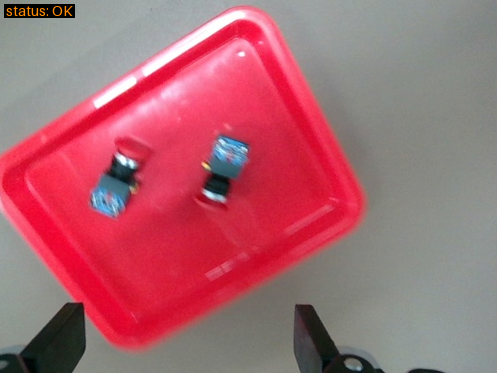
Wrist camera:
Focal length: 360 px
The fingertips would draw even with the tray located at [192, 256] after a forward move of 0.246 meters.
